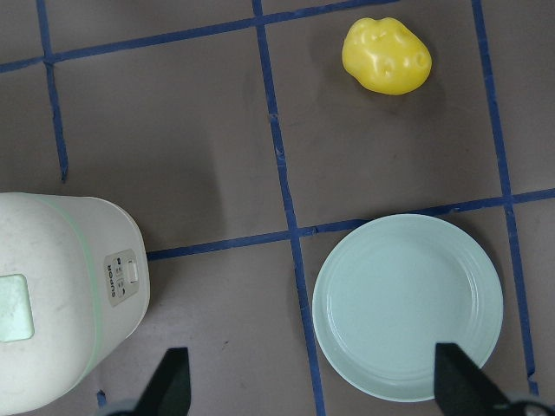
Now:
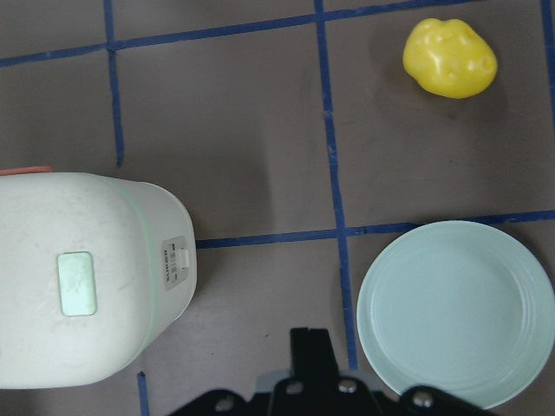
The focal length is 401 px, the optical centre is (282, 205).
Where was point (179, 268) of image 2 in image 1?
[126, 282]
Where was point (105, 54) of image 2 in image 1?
[42, 67]
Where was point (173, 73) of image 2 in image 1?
[113, 83]
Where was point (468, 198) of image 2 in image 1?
[414, 192]
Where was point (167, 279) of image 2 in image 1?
[113, 295]
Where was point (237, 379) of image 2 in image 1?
[199, 388]
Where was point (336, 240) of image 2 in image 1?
[288, 241]
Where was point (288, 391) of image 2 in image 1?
on the gripper
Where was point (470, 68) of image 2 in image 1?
[406, 64]
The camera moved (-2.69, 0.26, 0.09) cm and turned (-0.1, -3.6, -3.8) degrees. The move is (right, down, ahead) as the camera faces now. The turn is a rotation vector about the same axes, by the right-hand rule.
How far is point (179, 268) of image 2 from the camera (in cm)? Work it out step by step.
Match in image 1: (126, 282)
Lens distortion: small
With the camera's turn undone = (126, 282) rotated by (0.1, 3.6, 3.8) degrees = (150, 270)
Parallax in x = 150 − 179 = -29 px
Pixels from centre = 150 − 282 = -132 px
Depth = (focal length × move right − pixels from centre × move ahead) ÷ parallax = (401 × (-2.69) − (-132) × 0.09) ÷ (-29) = (-1078.69 − (-11.88)) ÷ (-29) = -1066.81 ÷ (-29) = 36.8 cm
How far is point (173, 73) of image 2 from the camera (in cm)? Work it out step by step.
Match in image 1: (113, 83)
Lens distortion: small
With the camera's turn undone = (113, 83) rotated by (0.1, 3.6, 3.8) degrees = (150, 75)
Parallax in x = 150 − 173 = -23 px
Pixels from centre = 150 − 282 = -132 px
Depth = (focal length × move right − pixels from centre × move ahead) ÷ parallax = (401 × (-2.69) − (-132) × 0.09) ÷ (-23) = (-1078.69 − (-11.88)) ÷ (-23) = -1066.81 ÷ (-23) = 46.4 cm
